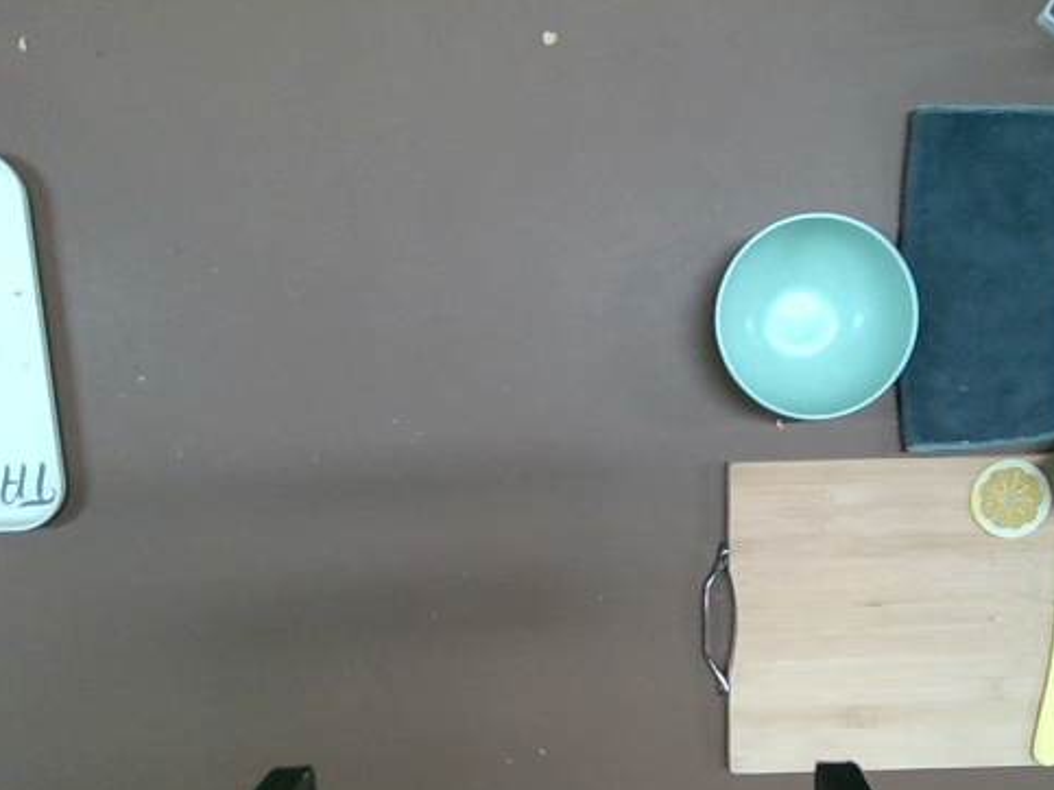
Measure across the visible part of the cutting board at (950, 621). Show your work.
Actual span ~ 23.5 cm
Opposite edges: (947, 459), (954, 767)
Apparent span = sqrt((954 - 947)**2 + (767 - 459)**2) = 308 px
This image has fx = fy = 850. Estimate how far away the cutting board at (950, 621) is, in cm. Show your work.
Distance from the camera = focal length * actual span / apparent span = 850 * 23.5 / 308 = 64.9 cm
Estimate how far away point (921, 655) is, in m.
0.63
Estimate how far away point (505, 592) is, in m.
0.63
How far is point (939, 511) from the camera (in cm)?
61.2
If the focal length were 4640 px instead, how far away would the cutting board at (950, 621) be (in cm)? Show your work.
Distance from the camera = focal length * actual span / apparent span = 4640 * 23.5 / 308 = 354.0 cm
